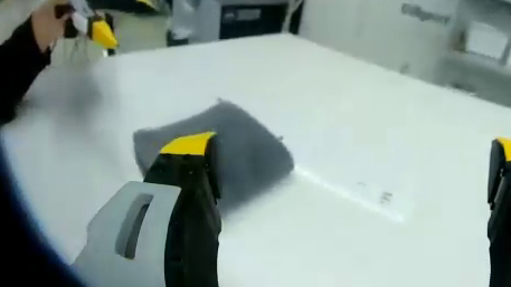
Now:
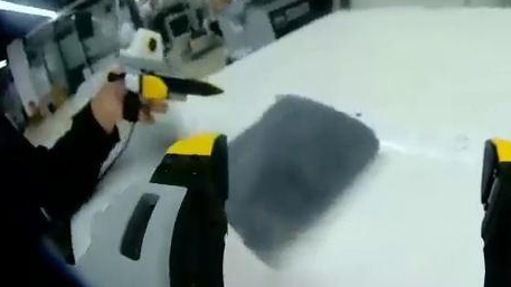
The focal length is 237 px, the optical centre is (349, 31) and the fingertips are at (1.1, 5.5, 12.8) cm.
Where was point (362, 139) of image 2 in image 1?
[281, 158]
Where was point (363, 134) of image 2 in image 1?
[283, 155]
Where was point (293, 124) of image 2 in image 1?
[228, 129]
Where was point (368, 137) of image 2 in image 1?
[286, 159]
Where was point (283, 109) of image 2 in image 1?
[222, 113]
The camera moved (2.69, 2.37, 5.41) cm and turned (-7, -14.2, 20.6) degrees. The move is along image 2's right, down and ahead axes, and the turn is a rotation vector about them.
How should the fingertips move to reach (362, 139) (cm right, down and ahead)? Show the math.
In image 1: (281, 158)
Lens distortion: too large to triangulate
Depth by eye ≈ 26.3 cm
Right of the camera ≈ 1.6 cm
Down from the camera ≈ 12.9 cm
Offset = (right, down, depth) − fingertips = (1.6, 12.9, 26.3) − (1.1, 5.5, 12.8) = (0.5, 7.4, 13.5) cm
If I closed now, would that point be between the fingertips? no
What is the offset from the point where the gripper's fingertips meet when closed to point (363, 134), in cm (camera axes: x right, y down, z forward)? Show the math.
In image 1: (283, 155)
Lens distortion: too large to triangulate
Depth by eye ≈ 26.7 cm
Right of the camera ≈ 1.8 cm
Down from the camera ≈ 12.4 cm
Offset = (right, down, depth) − fingertips = (1.8, 12.4, 26.7) − (1.1, 5.5, 12.8) = (0.7, 6.9, 13.9) cm
If I closed now, would that point be between the fingertips? no
